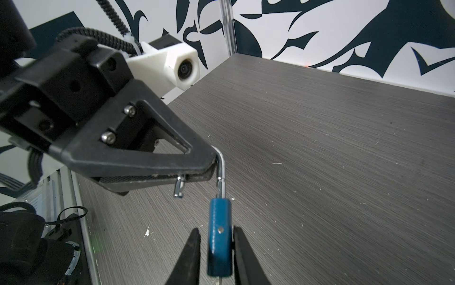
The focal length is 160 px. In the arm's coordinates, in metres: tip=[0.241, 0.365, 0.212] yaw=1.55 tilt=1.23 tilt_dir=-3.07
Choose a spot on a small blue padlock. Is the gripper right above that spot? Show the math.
Small blue padlock: pixel (220, 246)
Going straight down, the gripper lands at: (215, 235)
Error right in the image ~ 0.006 m
Error up in the image ~ -0.009 m
Image right, in the arm's axes = (cos(yaw), sin(yaw)) = (cos(1.55), sin(1.55)) = (0.021, 1.000)
Image up, in the arm's axes = (-sin(yaw), cos(yaw)) = (-1.000, 0.021)
Move = error right * image right + error up * image up = 0.006 * (0.021, 1.000) + (-0.009) * (-1.000, 0.021) = (0.009, 0.006) m
New position = tip + move = (0.241, 0.365) + (0.009, 0.006) = (0.250, 0.371) m
Length of the move = sqrt(0.009**2 + 0.006**2) = 0.011 m
Lined up (within 0.02 m)? 0.011 < 0.02, so yes
